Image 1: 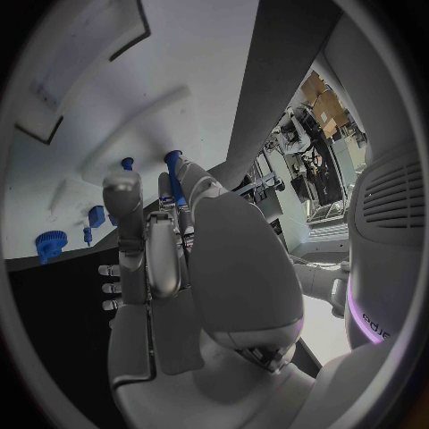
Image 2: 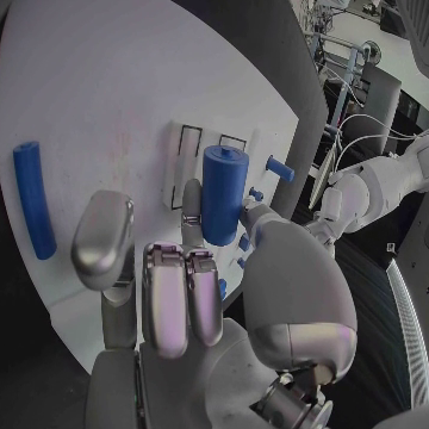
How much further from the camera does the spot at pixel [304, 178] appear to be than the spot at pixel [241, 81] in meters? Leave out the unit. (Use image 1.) 2.429
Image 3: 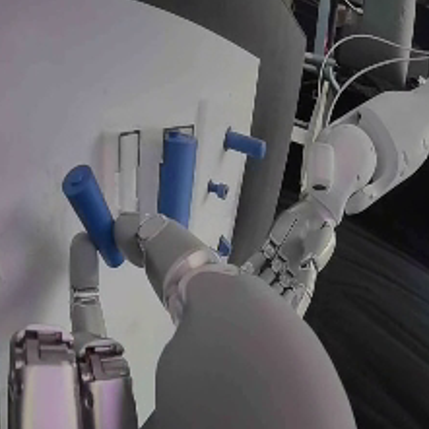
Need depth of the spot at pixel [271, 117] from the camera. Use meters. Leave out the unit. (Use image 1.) 0.160
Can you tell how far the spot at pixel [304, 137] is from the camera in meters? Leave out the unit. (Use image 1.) 1.693
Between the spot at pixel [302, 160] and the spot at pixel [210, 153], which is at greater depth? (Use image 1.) spot at pixel [302, 160]
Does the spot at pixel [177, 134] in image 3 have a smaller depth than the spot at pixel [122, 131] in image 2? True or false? false
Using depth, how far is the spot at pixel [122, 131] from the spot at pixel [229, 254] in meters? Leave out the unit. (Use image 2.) 0.235
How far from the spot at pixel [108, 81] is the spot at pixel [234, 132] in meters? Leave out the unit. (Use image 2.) 0.123
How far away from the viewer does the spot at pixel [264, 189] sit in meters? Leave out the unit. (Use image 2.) 0.280
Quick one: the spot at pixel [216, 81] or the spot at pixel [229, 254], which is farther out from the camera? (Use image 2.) spot at pixel [229, 254]
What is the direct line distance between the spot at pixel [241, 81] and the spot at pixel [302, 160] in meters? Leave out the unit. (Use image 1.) 3.286
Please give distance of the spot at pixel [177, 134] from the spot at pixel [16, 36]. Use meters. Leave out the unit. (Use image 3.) 0.115
